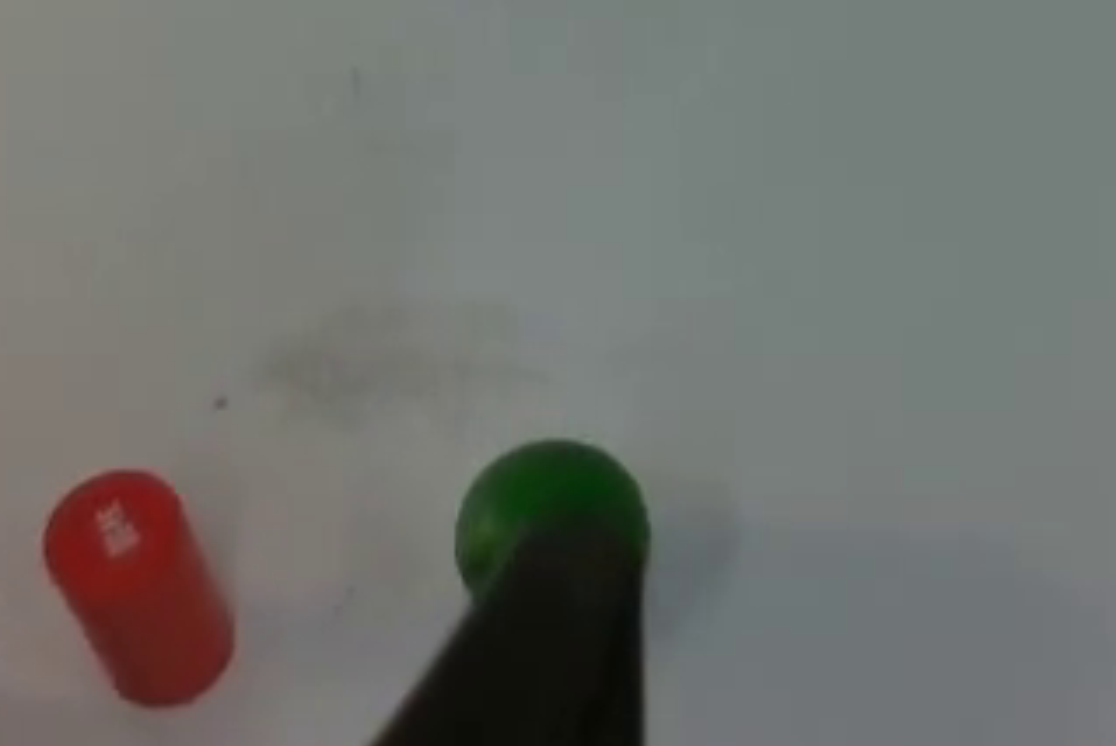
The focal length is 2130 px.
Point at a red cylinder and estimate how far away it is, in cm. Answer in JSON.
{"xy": [124, 558], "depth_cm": 44.7}
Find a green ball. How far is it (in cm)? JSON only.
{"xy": [551, 481], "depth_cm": 48.3}
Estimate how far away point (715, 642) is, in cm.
49.9
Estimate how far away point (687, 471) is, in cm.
52.8
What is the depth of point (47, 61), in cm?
60.8
